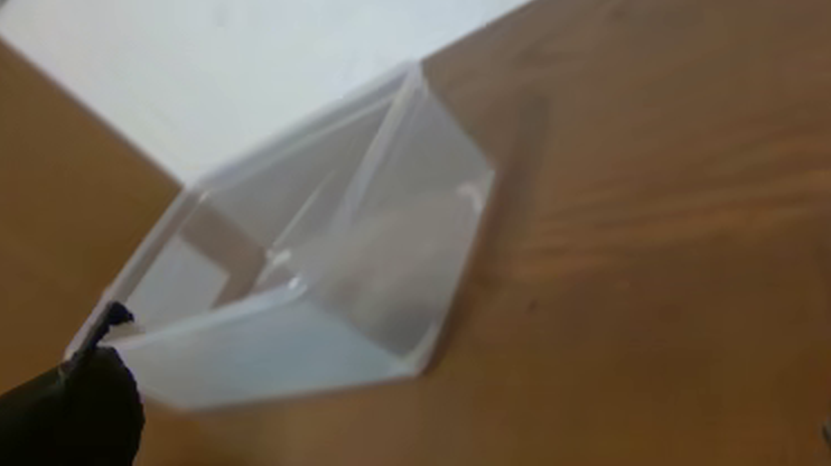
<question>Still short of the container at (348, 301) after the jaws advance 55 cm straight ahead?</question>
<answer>No</answer>
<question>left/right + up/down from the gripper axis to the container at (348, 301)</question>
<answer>It's 2.7 in left and 6.1 in down.</answer>
